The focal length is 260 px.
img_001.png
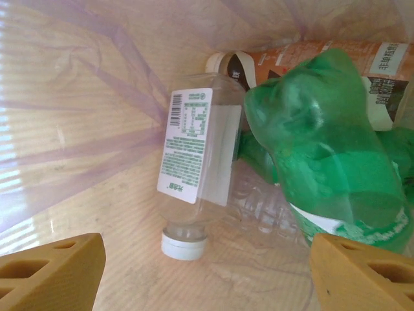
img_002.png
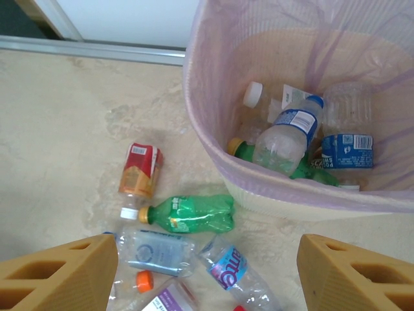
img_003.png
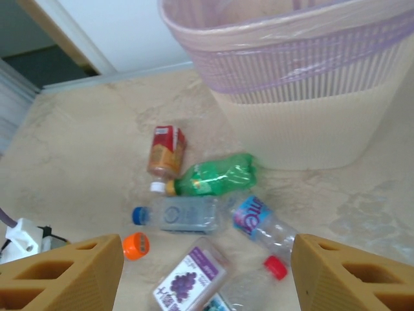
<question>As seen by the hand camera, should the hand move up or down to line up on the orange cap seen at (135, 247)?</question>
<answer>Down.</answer>
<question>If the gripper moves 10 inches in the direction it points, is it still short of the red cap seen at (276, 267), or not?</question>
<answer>No.</answer>
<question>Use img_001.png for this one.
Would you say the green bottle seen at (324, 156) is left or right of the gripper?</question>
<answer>Right.</answer>
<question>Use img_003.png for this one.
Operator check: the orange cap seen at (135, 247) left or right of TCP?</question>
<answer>Left.</answer>
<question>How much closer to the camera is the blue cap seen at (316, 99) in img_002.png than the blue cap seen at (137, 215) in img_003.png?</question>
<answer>3.1 inches.</answer>
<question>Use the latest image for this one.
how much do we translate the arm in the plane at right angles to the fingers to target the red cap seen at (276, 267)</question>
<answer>Right 3.7 inches / down 8.6 inches.</answer>
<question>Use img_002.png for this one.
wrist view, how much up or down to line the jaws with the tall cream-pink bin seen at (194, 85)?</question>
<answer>Up 1.2 inches.</answer>
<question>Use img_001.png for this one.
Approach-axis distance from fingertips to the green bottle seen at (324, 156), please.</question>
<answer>About 1.7 inches.</answer>
